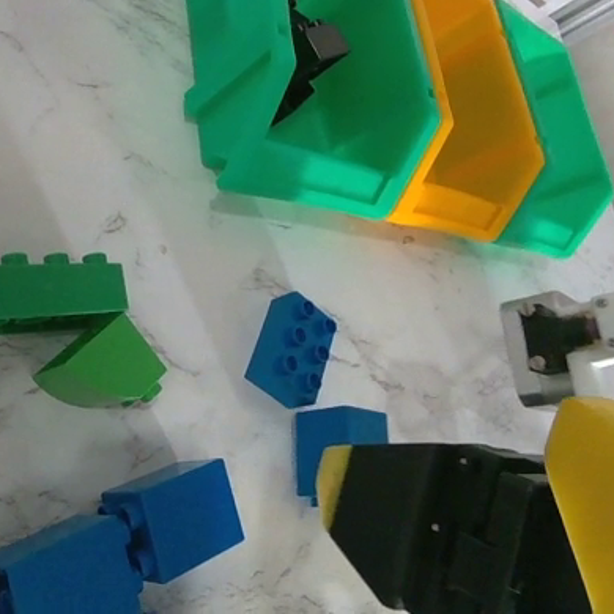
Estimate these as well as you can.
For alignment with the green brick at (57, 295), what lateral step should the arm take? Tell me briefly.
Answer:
6.5cm to the left.
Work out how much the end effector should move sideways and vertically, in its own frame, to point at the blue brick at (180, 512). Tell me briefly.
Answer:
It's 2.1cm to the left and 12.3cm down.
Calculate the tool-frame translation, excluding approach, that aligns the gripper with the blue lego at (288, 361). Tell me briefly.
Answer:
The gripper should go 2.3cm to the right and 12.4cm down.
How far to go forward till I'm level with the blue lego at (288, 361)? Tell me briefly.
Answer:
The blue lego at (288, 361) is 15.7cm ahead.
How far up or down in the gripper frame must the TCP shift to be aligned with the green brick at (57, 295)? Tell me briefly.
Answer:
It's 5.5cm down.
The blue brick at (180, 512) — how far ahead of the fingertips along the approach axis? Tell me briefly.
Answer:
Looks like 7.4cm.
